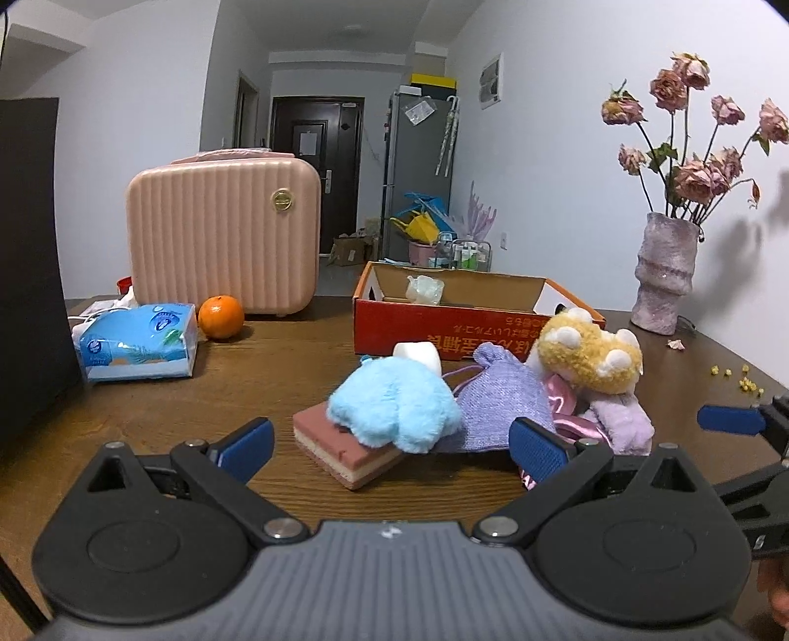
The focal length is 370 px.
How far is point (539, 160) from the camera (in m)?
1.50
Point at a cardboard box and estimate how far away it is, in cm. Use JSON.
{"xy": [450, 323], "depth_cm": 42.8}
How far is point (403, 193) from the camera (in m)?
2.91
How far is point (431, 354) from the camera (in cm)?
33.1
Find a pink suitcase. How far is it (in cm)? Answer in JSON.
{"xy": [212, 228], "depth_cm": 46.1}
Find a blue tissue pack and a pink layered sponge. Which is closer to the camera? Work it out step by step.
Blue tissue pack: pixel (149, 341), depth: about 32.9 cm
Pink layered sponge: pixel (354, 464), depth: about 23.1 cm
Compare the depths: 23.1 < 32.9
Closer to the camera: pink layered sponge
